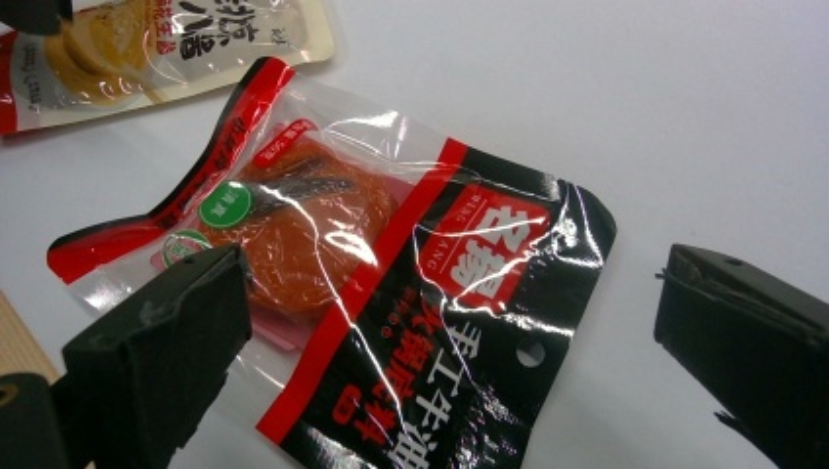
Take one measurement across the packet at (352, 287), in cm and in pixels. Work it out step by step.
Real span: about 13.9 cm
Endpoints: (157, 205), (557, 374)
Span in the image = sqrt((557 - 157)^2 + (374 - 205)^2) = 434 px
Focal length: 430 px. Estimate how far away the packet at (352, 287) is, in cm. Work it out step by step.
Depth = focal length * real span / span in the image = 430 * 13.9 / 434 = 13.8 cm
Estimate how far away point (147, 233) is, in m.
0.138
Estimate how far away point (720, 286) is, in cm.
7.4
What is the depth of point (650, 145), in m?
0.168
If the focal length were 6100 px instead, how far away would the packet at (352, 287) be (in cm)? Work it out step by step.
Depth = focal length * real span / span in the image = 6100 * 13.9 / 434 = 195.4 cm
